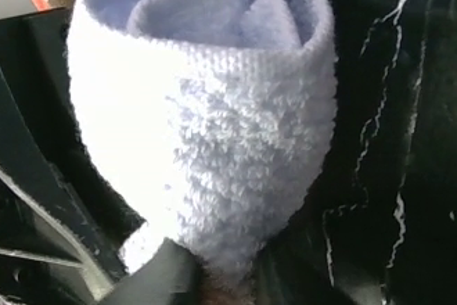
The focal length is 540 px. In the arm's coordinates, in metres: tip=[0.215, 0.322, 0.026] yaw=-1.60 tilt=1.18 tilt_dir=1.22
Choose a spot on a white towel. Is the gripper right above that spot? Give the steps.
White towel: pixel (201, 94)
Spot straight below the gripper: (283, 209)
Error right in the image ~ 0.023 m, ignoring height (the point only appears left of the landing spot because of the viewpoint)
Error up in the image ~ 0.054 m
Image right, in the arm's axes = (cos(yaw), sin(yaw)) = (cos(-1.60), sin(-1.60)) = (-0.029, -1.000)
Image up, in the arm's axes = (-sin(yaw), cos(yaw)) = (1.000, -0.029)
Move = error right * image right + error up * image up = 0.023 * (-0.029, -1.000) + 0.054 * (1.000, -0.029) = (0.053, -0.025) m
Target = tip + move = (0.215, 0.322) + (0.053, -0.025) = (0.268, 0.297) m
Length of the move = sqrt(0.053**2 + (-0.025)**2) = 0.059 m
Lined up (within 0.02 m)? 0.059 >= 0.02, so no
